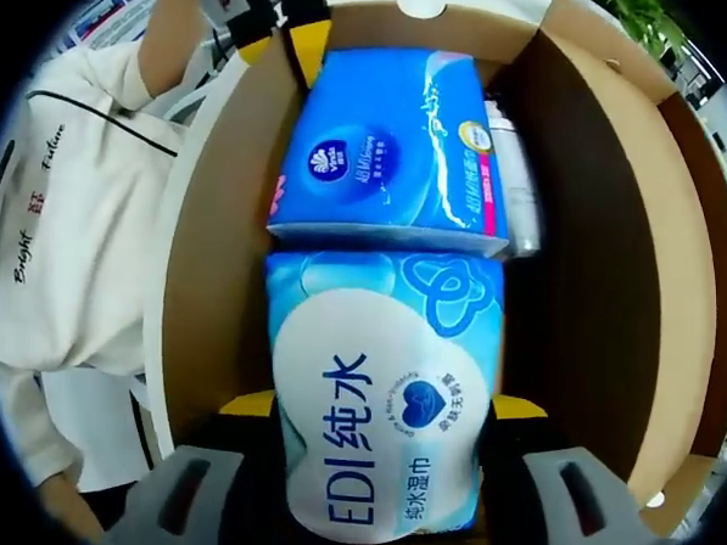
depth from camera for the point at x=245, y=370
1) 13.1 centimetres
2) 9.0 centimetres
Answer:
2) 9.0 centimetres
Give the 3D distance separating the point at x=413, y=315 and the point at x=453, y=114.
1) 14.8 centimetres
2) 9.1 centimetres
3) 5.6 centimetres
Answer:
2) 9.1 centimetres
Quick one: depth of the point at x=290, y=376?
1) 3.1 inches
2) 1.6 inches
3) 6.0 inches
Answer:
1) 3.1 inches
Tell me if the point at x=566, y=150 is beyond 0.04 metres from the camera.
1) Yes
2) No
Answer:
1) Yes
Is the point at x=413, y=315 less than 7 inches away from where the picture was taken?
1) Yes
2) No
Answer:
1) Yes
